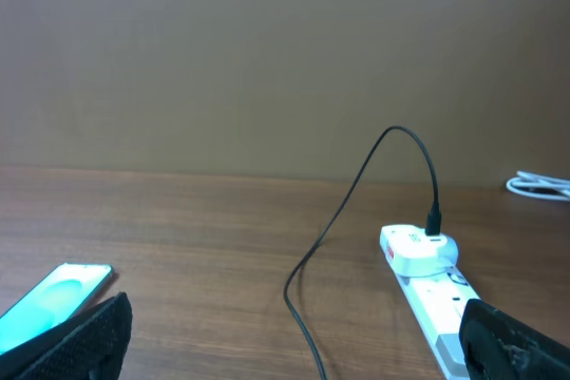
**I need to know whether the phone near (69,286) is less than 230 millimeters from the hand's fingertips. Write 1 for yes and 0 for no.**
0

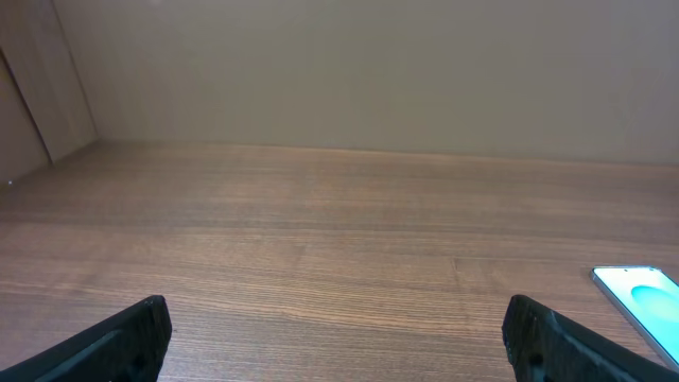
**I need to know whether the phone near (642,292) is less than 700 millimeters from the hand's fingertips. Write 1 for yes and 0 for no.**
1

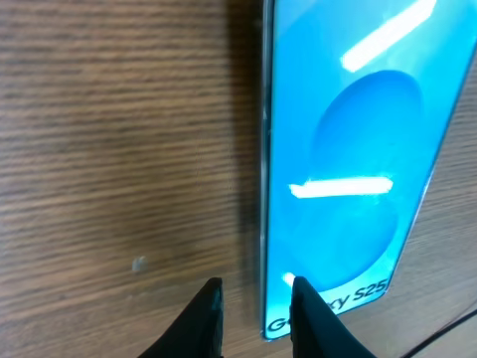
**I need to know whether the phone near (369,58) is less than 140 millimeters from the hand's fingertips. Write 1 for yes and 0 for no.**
1

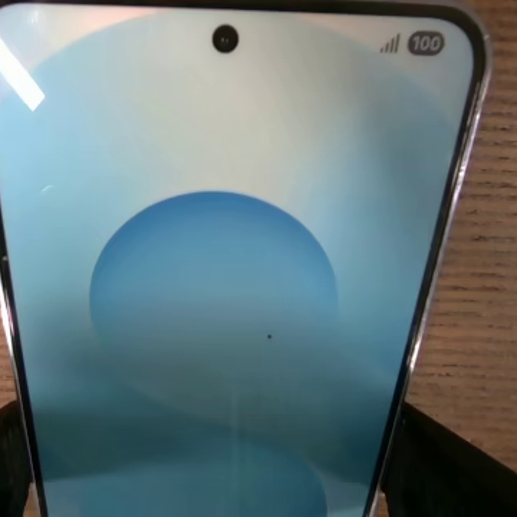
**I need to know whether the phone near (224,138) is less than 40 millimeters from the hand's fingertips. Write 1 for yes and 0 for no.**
0

